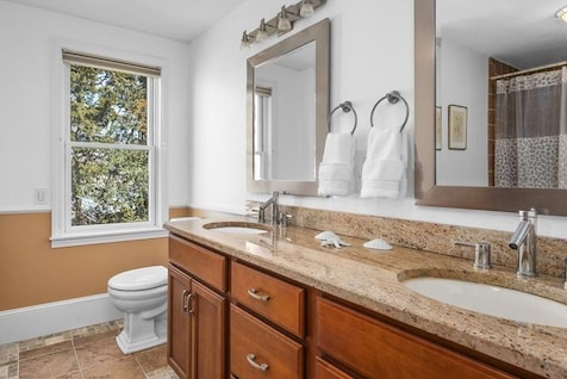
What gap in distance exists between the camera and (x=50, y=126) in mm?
2538

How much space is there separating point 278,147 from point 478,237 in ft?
4.02

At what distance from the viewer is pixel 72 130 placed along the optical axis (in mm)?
2687

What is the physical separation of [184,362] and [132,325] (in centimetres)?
77

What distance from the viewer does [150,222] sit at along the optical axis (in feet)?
10.2

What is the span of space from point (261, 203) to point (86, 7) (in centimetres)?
192

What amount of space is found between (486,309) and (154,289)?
194cm

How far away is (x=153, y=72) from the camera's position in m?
2.98

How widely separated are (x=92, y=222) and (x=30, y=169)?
2.01ft

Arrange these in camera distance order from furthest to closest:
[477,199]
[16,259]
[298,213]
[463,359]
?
[16,259] > [298,213] > [477,199] > [463,359]

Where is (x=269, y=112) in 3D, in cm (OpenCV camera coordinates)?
(-9, -49, 224)

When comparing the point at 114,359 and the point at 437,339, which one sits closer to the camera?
the point at 437,339

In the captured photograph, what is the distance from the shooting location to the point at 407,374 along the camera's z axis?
2.65 feet

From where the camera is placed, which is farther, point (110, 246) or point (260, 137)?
point (110, 246)

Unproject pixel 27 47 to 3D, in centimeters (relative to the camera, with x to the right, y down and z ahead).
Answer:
(-185, -103, 241)

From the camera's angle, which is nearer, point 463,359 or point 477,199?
point 463,359

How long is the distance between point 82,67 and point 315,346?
2.77 meters

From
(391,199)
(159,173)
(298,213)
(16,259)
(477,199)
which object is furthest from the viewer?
(159,173)

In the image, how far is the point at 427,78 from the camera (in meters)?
1.40

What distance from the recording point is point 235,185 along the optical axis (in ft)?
8.52

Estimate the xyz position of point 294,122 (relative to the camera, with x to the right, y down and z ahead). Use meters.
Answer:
(0.06, -0.39, 2.05)

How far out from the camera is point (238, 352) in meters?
1.39

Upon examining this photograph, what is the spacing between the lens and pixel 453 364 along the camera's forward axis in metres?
0.73
